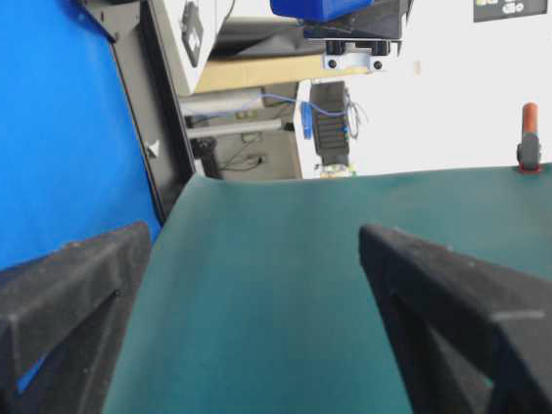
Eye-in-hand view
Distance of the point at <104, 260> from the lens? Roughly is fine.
5 inches
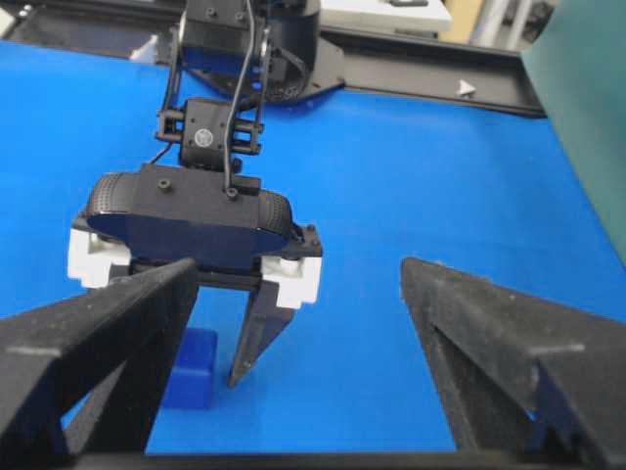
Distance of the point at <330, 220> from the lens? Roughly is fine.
23 inches
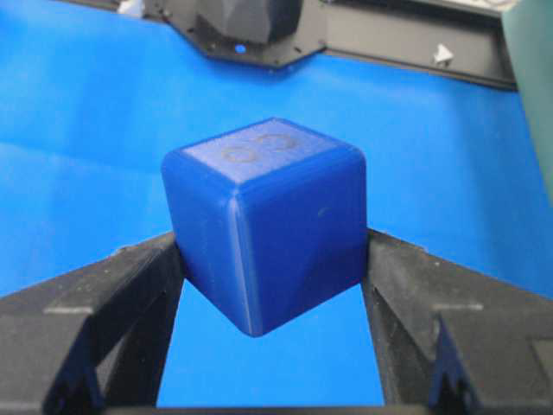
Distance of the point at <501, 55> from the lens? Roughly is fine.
29 inches
